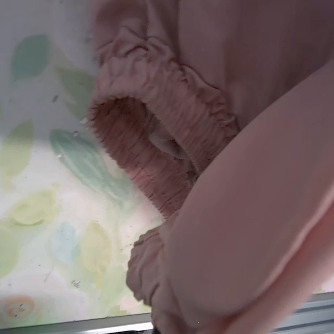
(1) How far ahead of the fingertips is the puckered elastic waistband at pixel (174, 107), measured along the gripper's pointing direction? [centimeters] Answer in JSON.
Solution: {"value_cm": 6.6}
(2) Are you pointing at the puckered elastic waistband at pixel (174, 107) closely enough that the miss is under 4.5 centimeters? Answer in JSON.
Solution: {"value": false}
